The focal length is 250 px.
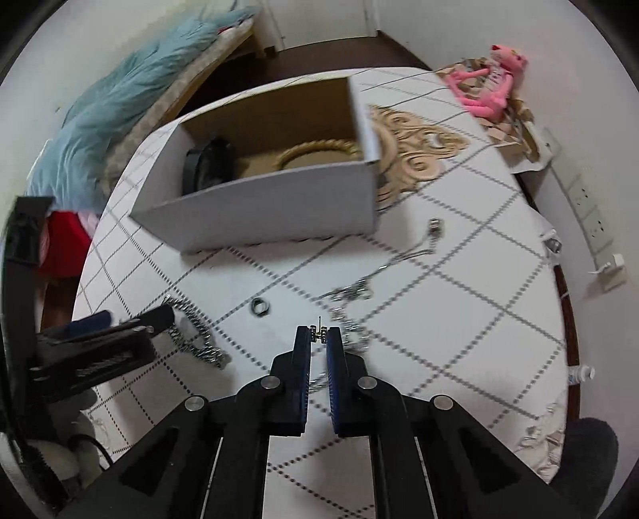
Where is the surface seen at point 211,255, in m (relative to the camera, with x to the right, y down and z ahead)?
(-0.091, -0.013, 0.198)

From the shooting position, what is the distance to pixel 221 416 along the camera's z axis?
6.5 cm

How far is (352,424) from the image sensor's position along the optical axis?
0.216ft

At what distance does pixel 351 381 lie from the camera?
8.1cm

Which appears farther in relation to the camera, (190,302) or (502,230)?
(190,302)

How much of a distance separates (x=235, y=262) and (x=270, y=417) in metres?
0.143

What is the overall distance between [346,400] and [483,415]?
0.114 meters

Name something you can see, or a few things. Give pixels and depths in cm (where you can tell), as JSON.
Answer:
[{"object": "finer silver chain", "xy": [351, 296]}, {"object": "small dark ring", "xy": [260, 306]}, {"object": "open cardboard box", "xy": [279, 216], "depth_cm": 15.6}, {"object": "round table", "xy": [459, 319], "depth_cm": 13.9}]

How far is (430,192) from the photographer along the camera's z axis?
7.01 inches

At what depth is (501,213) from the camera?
0.158m

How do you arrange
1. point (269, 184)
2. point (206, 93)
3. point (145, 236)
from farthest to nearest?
1. point (206, 93)
2. point (145, 236)
3. point (269, 184)

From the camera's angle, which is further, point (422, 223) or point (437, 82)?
point (437, 82)

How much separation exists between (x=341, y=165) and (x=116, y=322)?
0.265 metres

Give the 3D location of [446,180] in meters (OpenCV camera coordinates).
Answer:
(0.110, -0.078, 0.180)

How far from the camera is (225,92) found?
4.350 ft

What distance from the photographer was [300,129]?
0.209 m

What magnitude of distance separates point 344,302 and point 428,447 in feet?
0.365

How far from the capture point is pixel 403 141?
0.206m
